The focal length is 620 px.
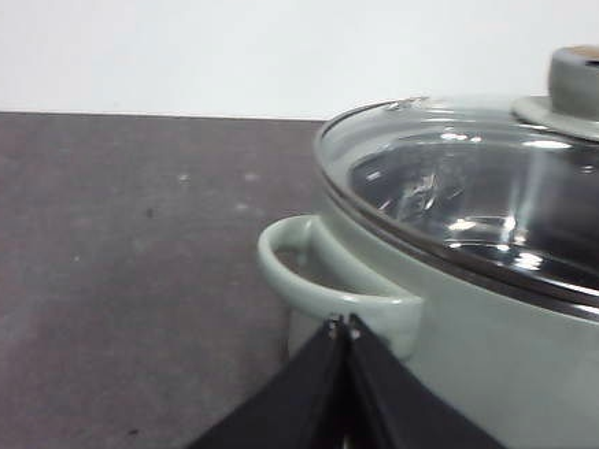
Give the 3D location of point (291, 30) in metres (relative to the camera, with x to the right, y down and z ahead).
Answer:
(-0.010, -0.239, 0.762)

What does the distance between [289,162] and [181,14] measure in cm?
23.3

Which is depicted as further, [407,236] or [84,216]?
[84,216]

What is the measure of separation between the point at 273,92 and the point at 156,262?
1.290 ft

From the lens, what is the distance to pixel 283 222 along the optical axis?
27.1 centimetres

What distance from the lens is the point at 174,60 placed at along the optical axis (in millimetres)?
756

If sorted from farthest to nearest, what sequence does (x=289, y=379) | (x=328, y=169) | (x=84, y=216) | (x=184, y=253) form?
(x=84, y=216), (x=184, y=253), (x=328, y=169), (x=289, y=379)

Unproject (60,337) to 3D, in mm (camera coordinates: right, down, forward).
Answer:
(-137, 65, 375)

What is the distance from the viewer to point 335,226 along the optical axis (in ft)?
0.847

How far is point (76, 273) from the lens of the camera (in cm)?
43.8

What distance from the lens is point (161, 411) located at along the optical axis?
1.072 ft

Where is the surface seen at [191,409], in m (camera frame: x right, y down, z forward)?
(-0.055, 0.096, 0.329)

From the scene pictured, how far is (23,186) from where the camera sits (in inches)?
21.92

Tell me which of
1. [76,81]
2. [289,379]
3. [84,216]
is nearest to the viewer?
[289,379]

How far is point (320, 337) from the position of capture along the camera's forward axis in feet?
0.385

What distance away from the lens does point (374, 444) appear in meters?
0.088

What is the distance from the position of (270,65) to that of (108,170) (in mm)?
268

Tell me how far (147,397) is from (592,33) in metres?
0.769

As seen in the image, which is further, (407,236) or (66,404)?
(66,404)

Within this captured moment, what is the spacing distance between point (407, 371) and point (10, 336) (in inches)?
13.04

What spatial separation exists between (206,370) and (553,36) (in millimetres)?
692

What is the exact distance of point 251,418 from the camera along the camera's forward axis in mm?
89

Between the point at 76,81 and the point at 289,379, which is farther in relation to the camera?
the point at 76,81
